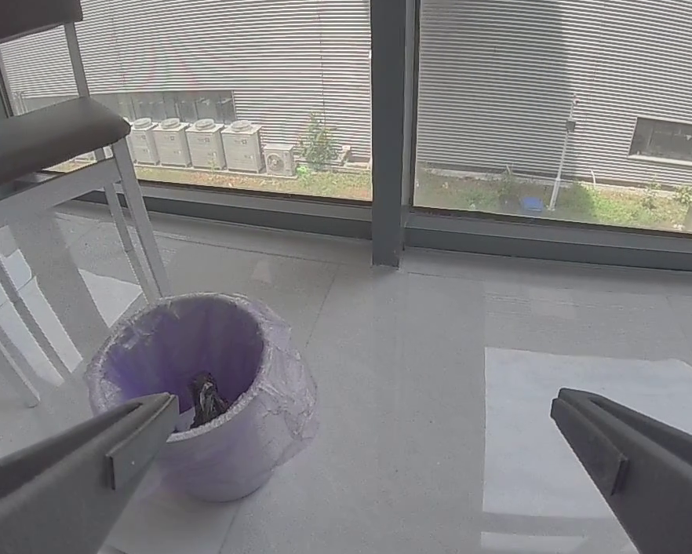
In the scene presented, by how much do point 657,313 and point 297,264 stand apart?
2.712 ft

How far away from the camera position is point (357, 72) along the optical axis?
0.83 m

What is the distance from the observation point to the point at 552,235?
0.89 meters

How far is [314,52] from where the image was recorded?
0.82 metres

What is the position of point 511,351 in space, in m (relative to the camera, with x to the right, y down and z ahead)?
(0.309, 0.148, 0.739)

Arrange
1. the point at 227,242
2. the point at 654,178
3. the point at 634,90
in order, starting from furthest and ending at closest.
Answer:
1. the point at 227,242
2. the point at 654,178
3. the point at 634,90

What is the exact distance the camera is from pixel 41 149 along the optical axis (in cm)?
48.4

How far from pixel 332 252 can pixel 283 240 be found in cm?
14.0

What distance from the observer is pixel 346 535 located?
0.53m

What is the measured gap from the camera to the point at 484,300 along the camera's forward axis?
2.774 ft

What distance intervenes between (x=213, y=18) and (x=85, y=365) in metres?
0.82

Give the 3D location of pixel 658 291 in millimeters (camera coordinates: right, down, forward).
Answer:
(721, 62, 804)

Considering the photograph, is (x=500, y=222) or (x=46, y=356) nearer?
(x=46, y=356)

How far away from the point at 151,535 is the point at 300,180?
84.0cm

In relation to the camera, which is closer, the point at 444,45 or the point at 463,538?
the point at 463,538

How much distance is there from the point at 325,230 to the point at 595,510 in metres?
0.82

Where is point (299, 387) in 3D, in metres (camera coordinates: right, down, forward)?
(-0.055, 0.130, 0.479)

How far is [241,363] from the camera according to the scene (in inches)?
21.59

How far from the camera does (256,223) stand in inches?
42.72

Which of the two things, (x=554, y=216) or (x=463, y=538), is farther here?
(x=554, y=216)

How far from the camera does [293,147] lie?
99.4cm

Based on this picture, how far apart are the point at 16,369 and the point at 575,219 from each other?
123.4 centimetres

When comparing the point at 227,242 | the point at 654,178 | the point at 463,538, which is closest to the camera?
the point at 463,538
